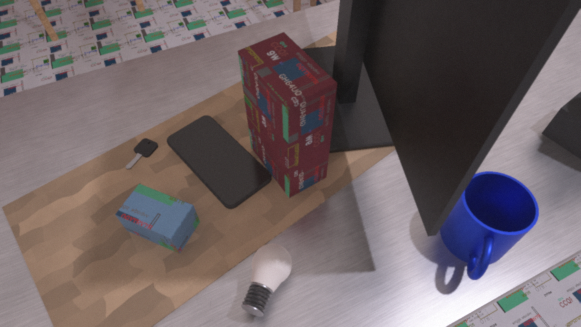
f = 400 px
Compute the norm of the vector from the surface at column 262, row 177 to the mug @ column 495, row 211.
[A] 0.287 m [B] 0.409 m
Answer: [A] 0.287 m
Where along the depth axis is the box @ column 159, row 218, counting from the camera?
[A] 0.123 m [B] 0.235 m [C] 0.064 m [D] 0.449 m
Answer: [D] 0.449 m
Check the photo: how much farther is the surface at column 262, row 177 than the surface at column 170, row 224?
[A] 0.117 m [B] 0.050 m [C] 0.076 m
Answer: [C] 0.076 m
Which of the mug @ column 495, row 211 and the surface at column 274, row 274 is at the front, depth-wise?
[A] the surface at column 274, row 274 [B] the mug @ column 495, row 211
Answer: [A] the surface at column 274, row 274
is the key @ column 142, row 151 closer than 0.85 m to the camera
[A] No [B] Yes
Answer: [B] Yes
